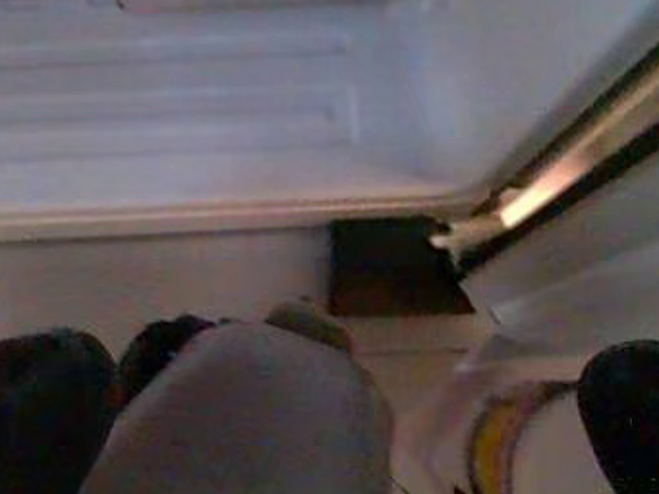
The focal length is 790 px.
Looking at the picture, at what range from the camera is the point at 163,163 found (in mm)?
410

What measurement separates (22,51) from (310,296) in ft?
0.72

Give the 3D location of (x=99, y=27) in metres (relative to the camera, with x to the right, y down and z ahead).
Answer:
(-0.118, -0.112, 0.399)

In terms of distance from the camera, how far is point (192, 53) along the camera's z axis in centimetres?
40.2

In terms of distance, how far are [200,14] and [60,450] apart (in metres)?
0.34

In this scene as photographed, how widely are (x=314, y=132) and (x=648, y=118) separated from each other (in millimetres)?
206

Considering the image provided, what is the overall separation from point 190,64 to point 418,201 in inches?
5.46

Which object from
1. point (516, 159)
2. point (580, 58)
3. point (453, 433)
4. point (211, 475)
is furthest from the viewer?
point (453, 433)

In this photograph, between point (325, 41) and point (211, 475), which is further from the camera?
point (325, 41)

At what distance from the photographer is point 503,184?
1.248 feet

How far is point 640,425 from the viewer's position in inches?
3.61

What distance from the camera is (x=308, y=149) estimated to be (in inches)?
16.29

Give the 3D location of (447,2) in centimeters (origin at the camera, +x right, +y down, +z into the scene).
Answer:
(5.5, -11.5, 37.9)

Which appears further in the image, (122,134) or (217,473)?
(122,134)

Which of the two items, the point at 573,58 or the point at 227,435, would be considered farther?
the point at 573,58

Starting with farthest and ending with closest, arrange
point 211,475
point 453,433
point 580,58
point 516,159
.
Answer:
point 453,433 → point 516,159 → point 580,58 → point 211,475

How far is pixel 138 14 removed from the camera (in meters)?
0.40

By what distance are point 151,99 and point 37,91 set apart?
6.0cm

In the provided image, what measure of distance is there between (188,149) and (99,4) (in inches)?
3.35

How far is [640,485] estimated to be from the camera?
92mm

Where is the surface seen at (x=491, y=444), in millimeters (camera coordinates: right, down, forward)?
(78, 96, 380)

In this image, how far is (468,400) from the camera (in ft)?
1.47

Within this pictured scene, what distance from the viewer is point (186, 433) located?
12.4 cm
